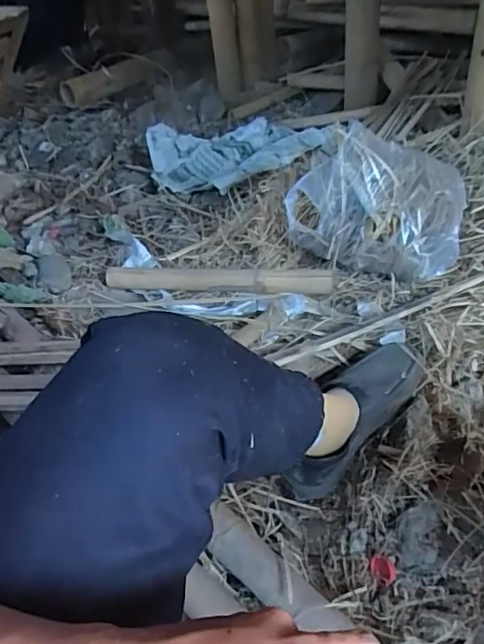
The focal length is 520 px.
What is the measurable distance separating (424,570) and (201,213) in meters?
0.900

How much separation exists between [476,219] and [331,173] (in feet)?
1.054

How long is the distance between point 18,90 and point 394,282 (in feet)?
6.638

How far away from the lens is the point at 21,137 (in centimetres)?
165.2

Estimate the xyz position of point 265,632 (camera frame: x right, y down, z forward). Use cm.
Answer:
(1.1, 14.5, 23.8)

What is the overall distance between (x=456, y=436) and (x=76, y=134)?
1.452 metres

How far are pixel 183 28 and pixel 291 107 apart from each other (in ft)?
3.042

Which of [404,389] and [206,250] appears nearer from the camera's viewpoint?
[404,389]

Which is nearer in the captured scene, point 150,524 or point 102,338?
point 150,524

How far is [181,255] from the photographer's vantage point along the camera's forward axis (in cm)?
110.5

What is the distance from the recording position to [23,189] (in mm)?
1427

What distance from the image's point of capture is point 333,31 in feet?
6.319

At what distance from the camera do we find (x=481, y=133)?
1.196m

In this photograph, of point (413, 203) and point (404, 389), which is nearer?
point (404, 389)

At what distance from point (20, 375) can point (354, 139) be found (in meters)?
0.659

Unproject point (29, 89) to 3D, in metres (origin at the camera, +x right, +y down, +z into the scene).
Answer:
(-0.893, -0.976, 2.222)

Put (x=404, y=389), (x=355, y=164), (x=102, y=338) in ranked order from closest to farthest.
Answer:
(x=102, y=338)
(x=404, y=389)
(x=355, y=164)

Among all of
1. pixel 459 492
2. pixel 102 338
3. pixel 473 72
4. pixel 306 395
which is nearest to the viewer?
pixel 102 338

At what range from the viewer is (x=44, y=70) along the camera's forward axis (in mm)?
2232

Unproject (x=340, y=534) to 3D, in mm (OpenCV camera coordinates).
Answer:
(128, 276, 671)

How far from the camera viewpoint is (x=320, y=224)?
96.2 cm

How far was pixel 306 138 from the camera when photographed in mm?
1406

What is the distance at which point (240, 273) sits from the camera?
0.991m
